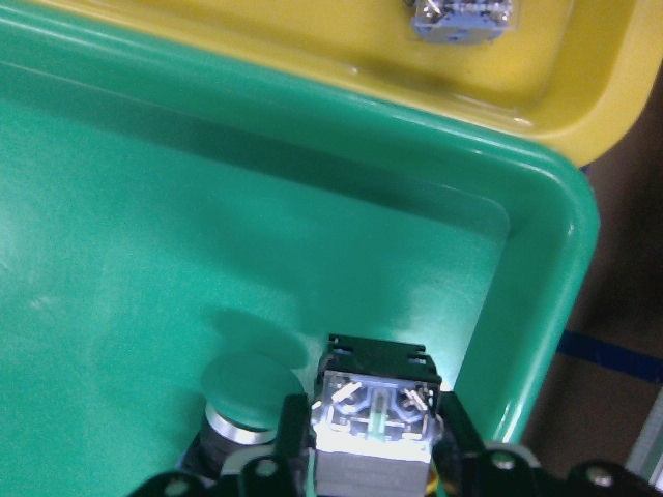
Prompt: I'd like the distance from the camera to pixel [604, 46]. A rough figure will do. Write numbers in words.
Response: sixteen centimetres

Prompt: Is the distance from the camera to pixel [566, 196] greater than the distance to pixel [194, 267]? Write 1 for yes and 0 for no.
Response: 0

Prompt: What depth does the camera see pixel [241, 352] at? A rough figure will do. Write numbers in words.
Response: twenty centimetres

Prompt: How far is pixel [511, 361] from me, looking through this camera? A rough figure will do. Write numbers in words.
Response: seventeen centimetres

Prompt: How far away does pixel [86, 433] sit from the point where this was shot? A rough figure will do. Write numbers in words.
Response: twenty-one centimetres

